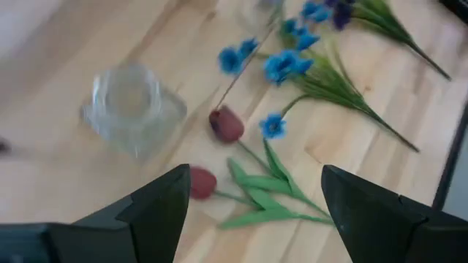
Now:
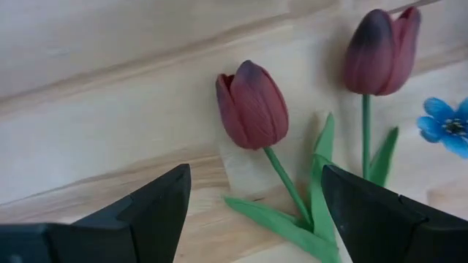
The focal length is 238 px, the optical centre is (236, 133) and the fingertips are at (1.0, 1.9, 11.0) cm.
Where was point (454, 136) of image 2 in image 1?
[276, 131]
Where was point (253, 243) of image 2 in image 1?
[247, 238]
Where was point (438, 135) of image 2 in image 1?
[271, 135]
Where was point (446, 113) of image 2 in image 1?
[268, 123]
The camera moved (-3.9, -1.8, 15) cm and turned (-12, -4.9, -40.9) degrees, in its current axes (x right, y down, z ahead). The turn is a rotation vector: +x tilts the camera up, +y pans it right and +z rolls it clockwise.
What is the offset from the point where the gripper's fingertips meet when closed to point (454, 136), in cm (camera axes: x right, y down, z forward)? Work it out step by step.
In image 1: (276, 131)
Lens distortion: small
Corrected for the turn = (276, 131) rotated by (12, 4.9, 40.9) degrees = (305, 119)
Disparity in x = 305 − 454 = -149 px
Pixels from centre = 305 − 236 = 69 px
Depth = (focal length × move right − pixels from centre × move ahead) / disparity = (238 × (-3.9) − 69 × 15) / (-149) = (-928.2 − 1035) / (-149) = -1963.2 / (-149) = 13.2 cm
Right of the camera ≈ 12.3 cm
Down from the camera ≈ 0.2 cm
Offset = (right, down, depth) − fingertips = (12.3, 0.2, 13.2) − (1.0, 1.9, 11.0) = (11.3, -1.7, 2.2) cm
Would closing now pinch that exact spot? no
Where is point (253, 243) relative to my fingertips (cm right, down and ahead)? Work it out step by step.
In image 1: (247, 238)
Lens distortion: small
Corrected for the turn = (247, 238) rotated by (12, 4.9, 40.9) degrees = (214, 176)
Disparity in y = 176 − 243 = -67 px
Pixels from centre = 176 − 133 = 43 px
Depth = (focal length × move down − pixels from centre × move ahead) / disparity = (238 × (-1.8) − 43 × 15) / (-67) = (-428.4 − 645) / (-67) = -1073.4 / (-67) = 16.0 cm
Right of the camera = (x − centre x) × depth / focal length = (253 − 236) × 16.0 / 238 = 1.1 cm
Down from the camera = (y − centre y) × depth / focal length = (243 − 133) × 16.0 / 238 = 7.4 cm
Offset = (right, down, depth) − fingertips = (1.1, 7.4, 16.0) − (1.0, 1.9, 11.0) = (0.1, 5.5, 5.0) cm
Would closing now pinch that exact spot? no
